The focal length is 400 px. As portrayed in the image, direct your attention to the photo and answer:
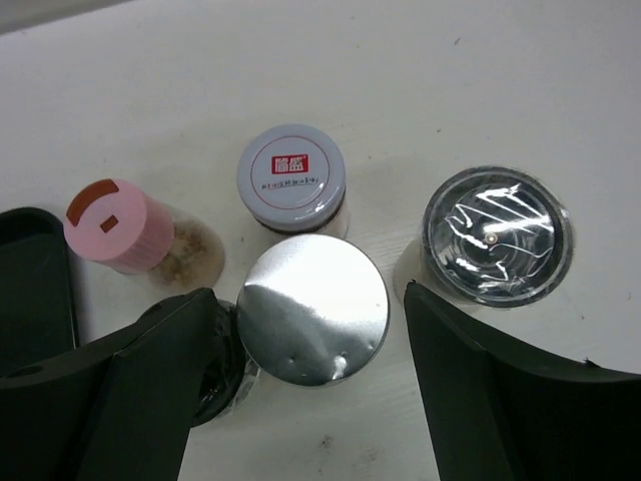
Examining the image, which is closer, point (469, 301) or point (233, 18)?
point (469, 301)

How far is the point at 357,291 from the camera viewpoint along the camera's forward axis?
0.476 feet

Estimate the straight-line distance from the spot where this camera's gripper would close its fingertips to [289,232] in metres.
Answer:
0.086

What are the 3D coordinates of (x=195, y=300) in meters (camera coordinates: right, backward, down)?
(-0.041, -0.128, 0.018)

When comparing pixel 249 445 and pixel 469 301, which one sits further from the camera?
pixel 249 445

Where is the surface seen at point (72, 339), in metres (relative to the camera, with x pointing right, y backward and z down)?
(-0.184, -0.286, 0.070)

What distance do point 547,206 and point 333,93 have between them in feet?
0.739

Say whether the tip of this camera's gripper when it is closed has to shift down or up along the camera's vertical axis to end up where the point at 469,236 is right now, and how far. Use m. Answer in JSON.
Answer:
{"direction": "up", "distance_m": 0.022}

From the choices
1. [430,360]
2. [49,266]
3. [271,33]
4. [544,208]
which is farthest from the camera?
[271,33]

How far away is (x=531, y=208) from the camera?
16.6 cm

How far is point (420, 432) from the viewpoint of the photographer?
267 millimetres

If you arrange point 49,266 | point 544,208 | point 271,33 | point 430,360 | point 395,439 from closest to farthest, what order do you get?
point 430,360 → point 544,208 → point 395,439 → point 49,266 → point 271,33

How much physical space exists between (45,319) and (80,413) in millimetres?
299

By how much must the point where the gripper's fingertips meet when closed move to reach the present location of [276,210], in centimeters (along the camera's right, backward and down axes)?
(-2.0, -6.5, -3.7)

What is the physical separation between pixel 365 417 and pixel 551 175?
0.761ft

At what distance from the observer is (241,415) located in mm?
278

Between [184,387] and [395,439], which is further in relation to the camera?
[395,439]

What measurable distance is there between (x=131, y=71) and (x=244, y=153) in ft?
0.722

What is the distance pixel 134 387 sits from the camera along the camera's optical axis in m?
0.086

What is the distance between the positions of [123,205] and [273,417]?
17.3 centimetres

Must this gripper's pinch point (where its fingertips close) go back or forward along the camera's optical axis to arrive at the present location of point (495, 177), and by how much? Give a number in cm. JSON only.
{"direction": "forward", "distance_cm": 2.3}

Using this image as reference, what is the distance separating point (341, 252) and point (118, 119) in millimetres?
298

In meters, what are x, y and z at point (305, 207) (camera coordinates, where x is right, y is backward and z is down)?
(-0.009, -0.214, -0.020)

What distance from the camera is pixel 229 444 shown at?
274 mm

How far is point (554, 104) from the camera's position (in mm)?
322

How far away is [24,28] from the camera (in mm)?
385

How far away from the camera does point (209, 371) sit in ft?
0.592
